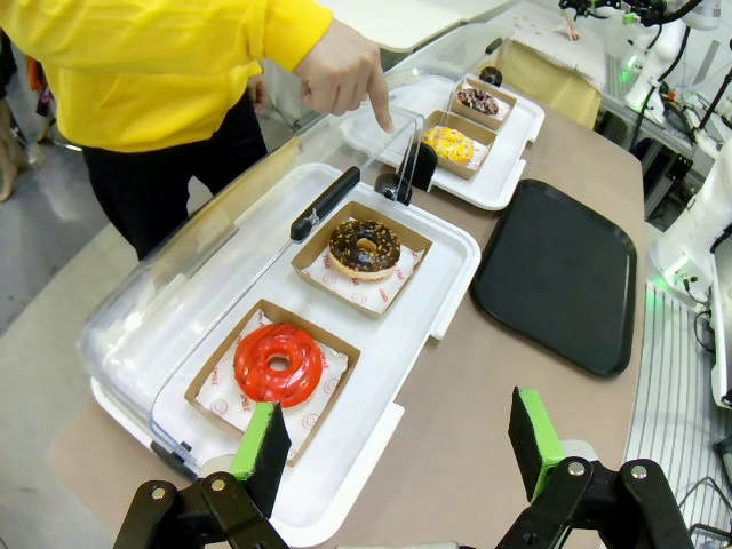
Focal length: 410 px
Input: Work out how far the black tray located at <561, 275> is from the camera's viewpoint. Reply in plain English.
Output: The black tray located at <561, 275> lies at roughly 0.594 meters from the camera.
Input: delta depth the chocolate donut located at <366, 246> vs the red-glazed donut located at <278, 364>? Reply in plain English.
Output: The difference in camera distance, the chocolate donut located at <366, 246> minus the red-glazed donut located at <278, 364>, is 0.105 meters.
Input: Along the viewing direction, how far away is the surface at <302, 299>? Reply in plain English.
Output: The surface at <302, 299> sits 0.496 meters from the camera.
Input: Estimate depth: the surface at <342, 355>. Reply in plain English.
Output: The camera sees the surface at <342, 355> at a depth of 0.447 meters.
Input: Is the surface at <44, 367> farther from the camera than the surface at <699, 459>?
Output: yep
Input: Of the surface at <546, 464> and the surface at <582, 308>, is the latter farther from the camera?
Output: yep
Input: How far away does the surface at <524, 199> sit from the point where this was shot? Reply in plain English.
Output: The distance from the camera to the surface at <524, 199> is 0.686 meters.
